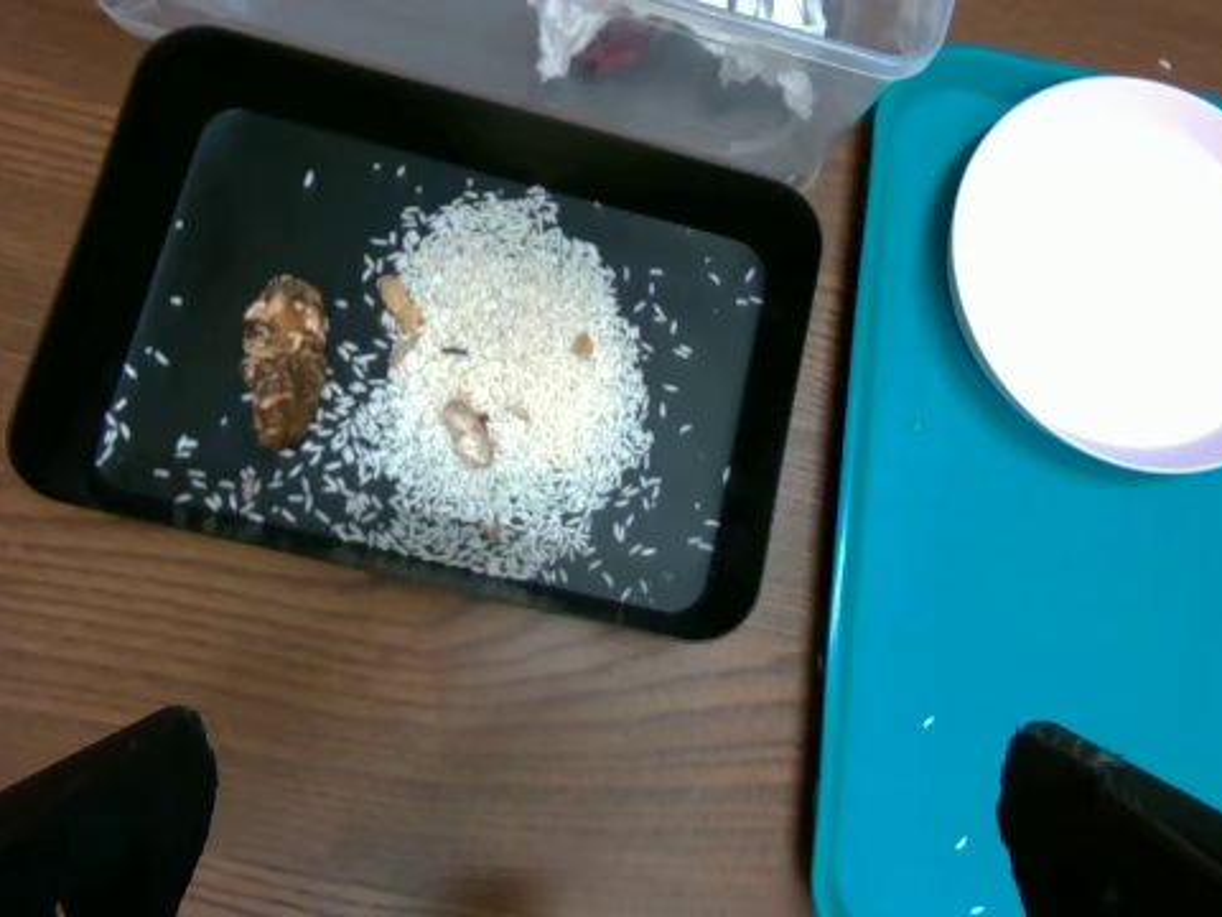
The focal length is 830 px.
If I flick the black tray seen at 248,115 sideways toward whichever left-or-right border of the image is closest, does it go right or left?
left
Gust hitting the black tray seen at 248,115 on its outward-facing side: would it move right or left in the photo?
right
